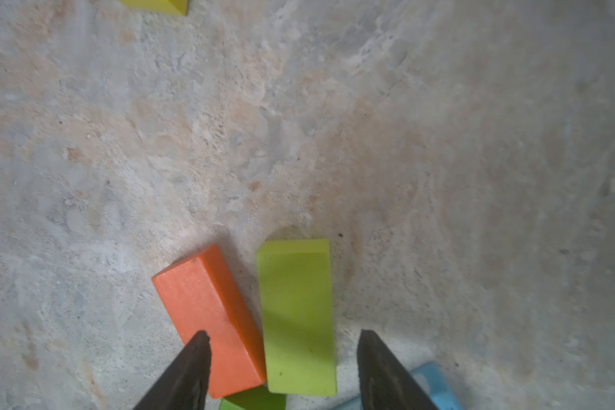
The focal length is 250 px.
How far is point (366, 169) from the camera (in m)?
0.11
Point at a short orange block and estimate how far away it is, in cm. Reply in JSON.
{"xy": [210, 321], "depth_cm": 11.4}
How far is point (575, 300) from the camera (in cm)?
10.3
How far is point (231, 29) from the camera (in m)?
0.11
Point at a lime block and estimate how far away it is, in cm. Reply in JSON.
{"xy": [295, 318], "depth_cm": 10.7}
